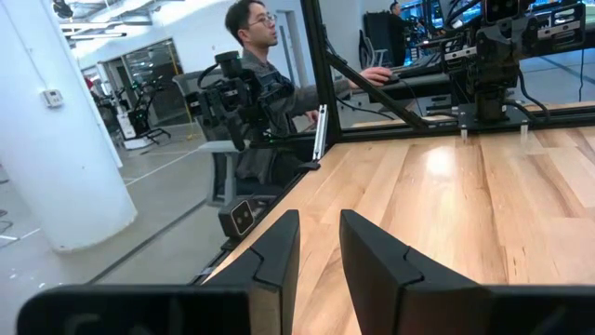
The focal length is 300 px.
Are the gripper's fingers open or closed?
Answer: Partly open, with a gap between them
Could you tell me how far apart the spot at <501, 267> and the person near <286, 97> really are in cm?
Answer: 70
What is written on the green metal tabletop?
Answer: The tabletop isn't green metal; it looks like light-coloured wood, and no writing can be seen on it.
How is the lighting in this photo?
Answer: Bright indoor lighting
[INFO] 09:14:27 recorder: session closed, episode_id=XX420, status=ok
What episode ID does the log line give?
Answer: XX420
